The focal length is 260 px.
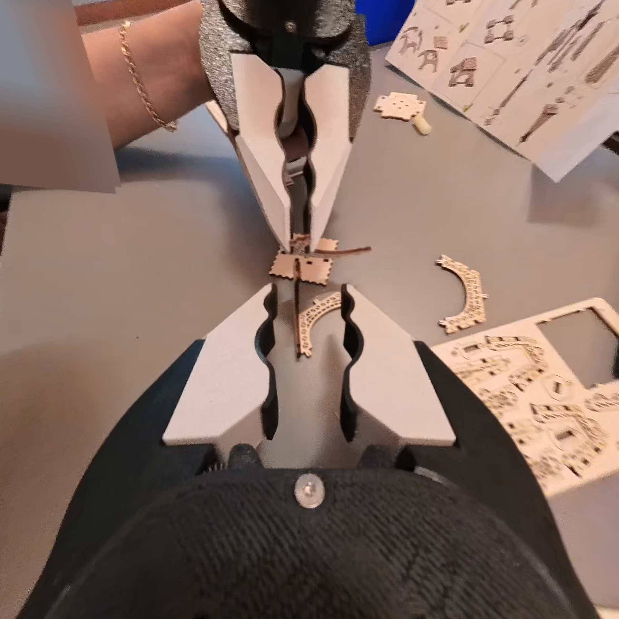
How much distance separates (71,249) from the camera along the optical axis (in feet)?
0.751

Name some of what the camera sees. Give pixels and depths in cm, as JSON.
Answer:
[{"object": "peg", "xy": [400, 105], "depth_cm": 31.5}, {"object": "instruction sheet", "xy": [502, 66], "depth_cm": 27.1}, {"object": "square plate", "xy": [316, 268], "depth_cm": 20.9}, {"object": "loose arch", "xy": [474, 288], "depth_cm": 19.4}]

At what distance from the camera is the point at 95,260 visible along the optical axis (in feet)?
0.729

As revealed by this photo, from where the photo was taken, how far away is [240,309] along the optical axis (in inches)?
4.28

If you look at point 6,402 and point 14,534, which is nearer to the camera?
point 14,534

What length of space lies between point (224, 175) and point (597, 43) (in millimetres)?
343

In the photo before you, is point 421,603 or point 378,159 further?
point 378,159

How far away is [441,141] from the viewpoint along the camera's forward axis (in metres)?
0.283

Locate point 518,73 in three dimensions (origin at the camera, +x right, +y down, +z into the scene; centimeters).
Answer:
(20.9, -23.6, 26.0)

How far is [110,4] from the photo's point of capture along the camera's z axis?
19.18 inches

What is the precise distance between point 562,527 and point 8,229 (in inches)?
18.20

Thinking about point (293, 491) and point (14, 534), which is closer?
point (293, 491)

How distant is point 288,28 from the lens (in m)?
0.133

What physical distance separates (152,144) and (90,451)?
0.315m

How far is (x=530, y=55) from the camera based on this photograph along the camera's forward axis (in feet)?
0.827

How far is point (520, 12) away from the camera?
25.7 cm

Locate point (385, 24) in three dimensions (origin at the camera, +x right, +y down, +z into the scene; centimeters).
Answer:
(11.3, -42.4, 38.6)

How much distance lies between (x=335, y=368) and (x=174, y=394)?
11.5 centimetres
